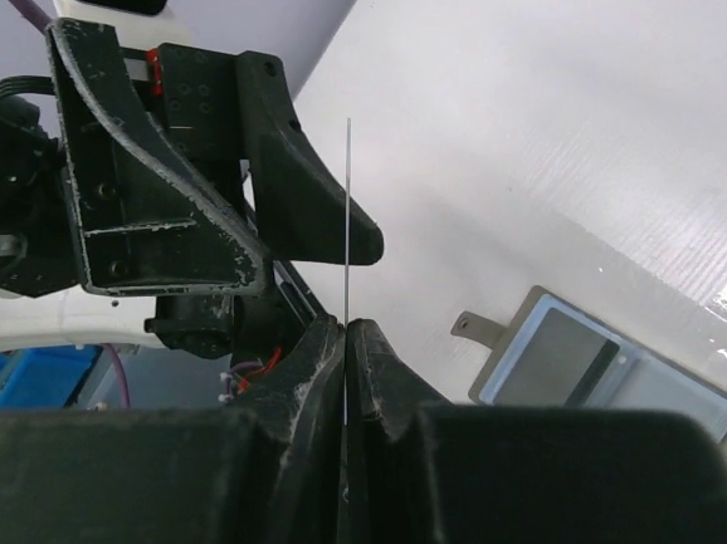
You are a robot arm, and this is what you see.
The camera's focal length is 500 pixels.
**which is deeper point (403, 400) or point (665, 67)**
point (665, 67)

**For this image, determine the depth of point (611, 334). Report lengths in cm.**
33.3 centimeters

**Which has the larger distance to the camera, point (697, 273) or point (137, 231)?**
point (697, 273)

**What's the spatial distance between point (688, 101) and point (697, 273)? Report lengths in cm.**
12.2 centimeters

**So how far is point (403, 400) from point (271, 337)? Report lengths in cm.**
46.4 centimeters

